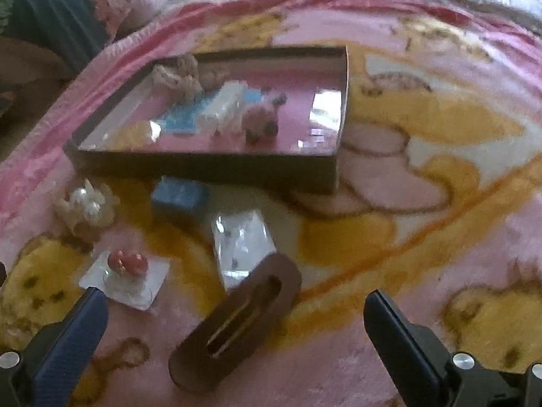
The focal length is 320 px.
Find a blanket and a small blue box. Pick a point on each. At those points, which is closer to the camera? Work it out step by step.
Blanket: pixel (493, 198), depth ≈ 21.0 cm
Small blue box: pixel (179, 201), depth ≈ 24.8 cm
Compare the depths: 21.0 < 24.8
Answer: blanket
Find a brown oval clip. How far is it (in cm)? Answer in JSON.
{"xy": [239, 323], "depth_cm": 17.7}
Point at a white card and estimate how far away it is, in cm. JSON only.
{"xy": [138, 293], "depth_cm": 20.7}
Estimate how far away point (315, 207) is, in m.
0.25
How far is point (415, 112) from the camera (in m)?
0.30
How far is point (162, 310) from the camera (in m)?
0.20
